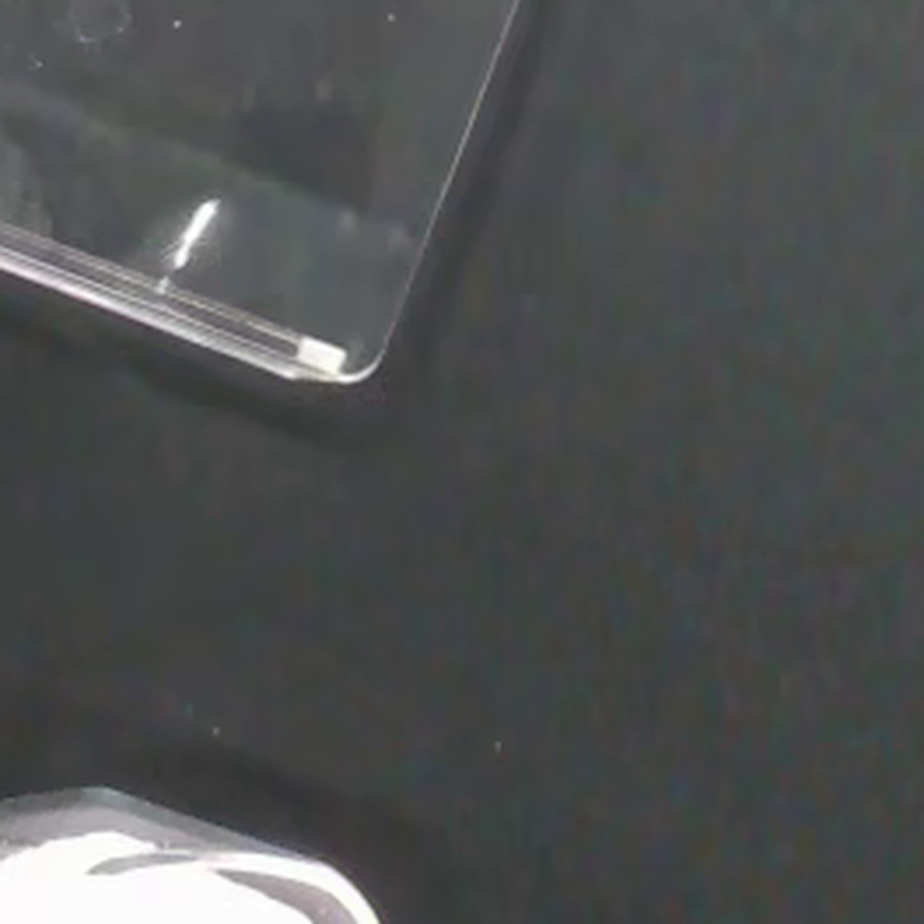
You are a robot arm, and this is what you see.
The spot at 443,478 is 0.00 m above the table.
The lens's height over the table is 0.32 m.
